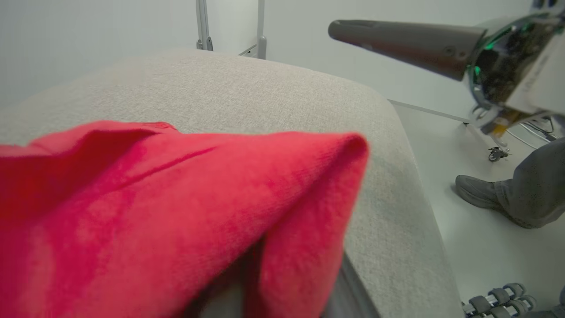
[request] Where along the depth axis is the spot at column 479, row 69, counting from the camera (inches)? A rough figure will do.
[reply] Its depth is about 3 inches.
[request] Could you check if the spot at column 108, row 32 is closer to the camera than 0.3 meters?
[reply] No
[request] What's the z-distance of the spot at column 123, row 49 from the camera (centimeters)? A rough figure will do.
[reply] About 66 centimeters from the camera.
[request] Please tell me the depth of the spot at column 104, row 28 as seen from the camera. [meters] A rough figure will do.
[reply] Roughly 0.59 meters.
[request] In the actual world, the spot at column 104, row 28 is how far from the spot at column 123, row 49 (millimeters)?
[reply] Close to 79 millimeters.
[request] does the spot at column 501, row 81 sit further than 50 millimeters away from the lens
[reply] Yes
